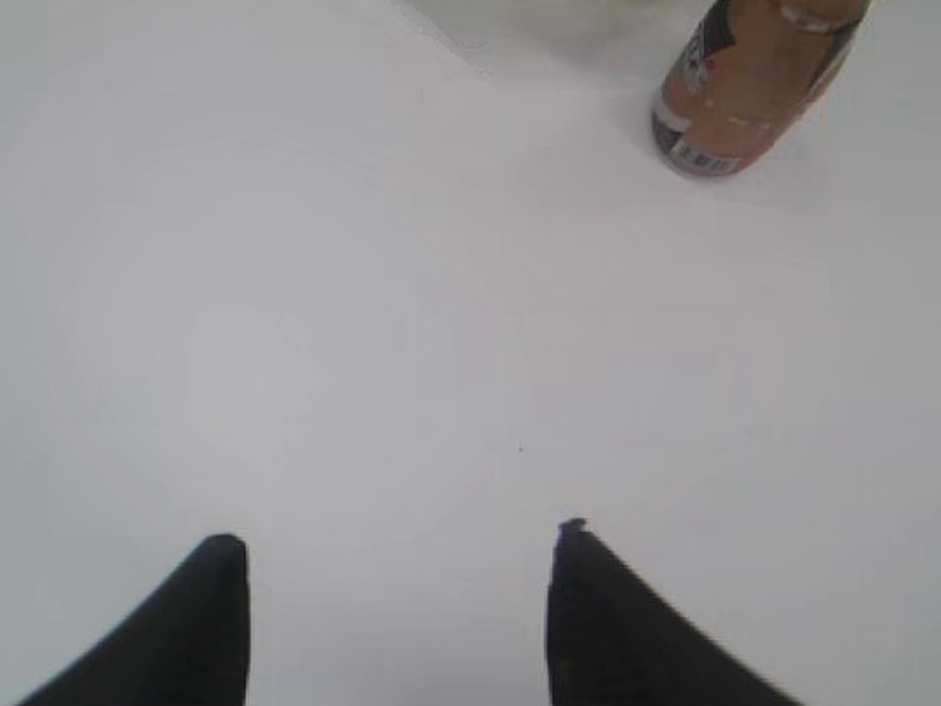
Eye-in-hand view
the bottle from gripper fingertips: 11 inches
